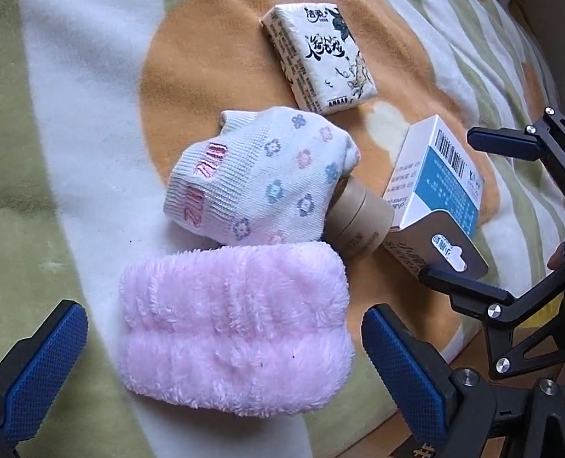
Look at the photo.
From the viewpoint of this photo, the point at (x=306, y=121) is 12 cm away.
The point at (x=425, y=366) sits 8 cm from the camera.
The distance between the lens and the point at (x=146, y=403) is 11 cm.
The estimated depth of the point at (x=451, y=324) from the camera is 22 cm.
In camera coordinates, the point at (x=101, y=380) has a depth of 11 cm.
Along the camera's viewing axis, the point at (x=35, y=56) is 10 cm out.
